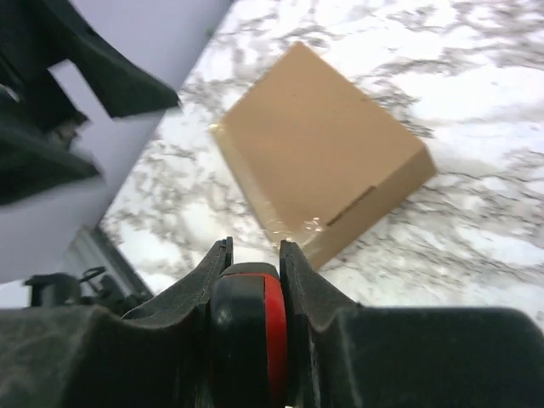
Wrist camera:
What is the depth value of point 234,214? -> Approx. 501 millimeters
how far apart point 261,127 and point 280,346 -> Approx. 384 millimeters
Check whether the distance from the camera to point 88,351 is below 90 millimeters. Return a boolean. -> True
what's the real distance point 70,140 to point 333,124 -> Approx. 258 millimeters
